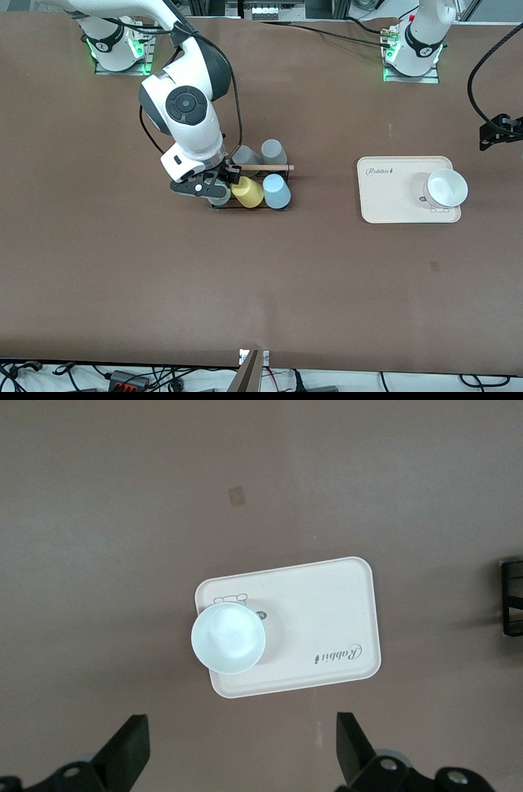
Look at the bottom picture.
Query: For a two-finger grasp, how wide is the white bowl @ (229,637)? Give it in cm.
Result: 11.8 cm
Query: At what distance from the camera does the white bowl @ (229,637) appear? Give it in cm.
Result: 54.5 cm
